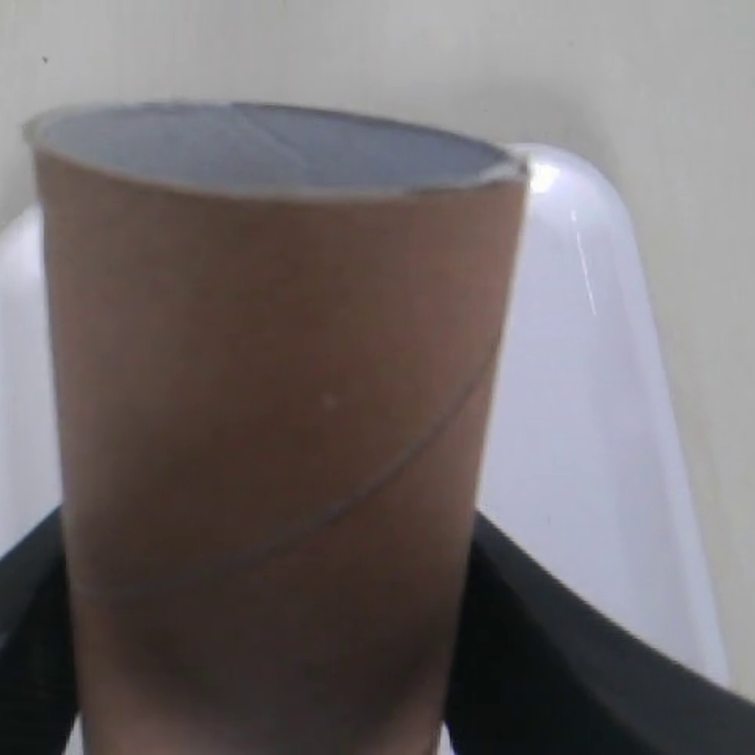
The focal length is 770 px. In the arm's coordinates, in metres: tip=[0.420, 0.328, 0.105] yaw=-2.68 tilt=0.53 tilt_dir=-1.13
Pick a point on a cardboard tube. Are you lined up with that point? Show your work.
Cardboard tube: pixel (280, 279)
Spot straight below the gripper: (269, 551)
Gap right in the image ≈ -0.002 m
Gap up in the image ≈ 0.028 m
Image right, in the arm's axes = (cos(yaw), sin(yaw)) = (cos(-2.68), sin(-2.68)) = (-0.895, -0.445)
Image up, in the arm's axes = (-sin(yaw), cos(yaw)) = (0.445, -0.895)
Move = gap right × image right + gap up × image up = -0.002 × (-0.895, -0.445) + 0.028 × (0.445, -0.895) = (0.014, -0.024) m
Goal = tip + move = (0.420, 0.328) + (0.014, -0.024) = (0.434, 0.304) m
Distance to move = √(0.014² + (-0.024)²) = 0.028 m
Lined up (within 0.02 m)? 0.028 ≥ 0.02, so no
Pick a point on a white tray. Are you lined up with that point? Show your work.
White tray: pixel (584, 478)
Spot straight below the gripper: (269, 551)
Gap right in the image ≈ 0.094 m
Gap up in the image ≈ 0.014 m
Image right, in the arm's axes = (cos(yaw), sin(yaw)) = (cos(-2.68), sin(-2.68)) = (-0.895, -0.445)
Image up, in the arm's axes = (-sin(yaw), cos(yaw)) = (0.445, -0.895)
Move = gap right × image right + gap up × image up = 0.094 × (-0.895, -0.445) + 0.014 × (0.445, -0.895) = (-0.078, -0.054) m
Goal = tip + move = (0.420, 0.328) + (-0.078, -0.054) = (0.342, 0.274) m
Distance to move = √((-0.078)² + (-0.054)²) = 0.095 m
Lined up (within 0.02 m)? 0.095 ≥ 0.02, so no
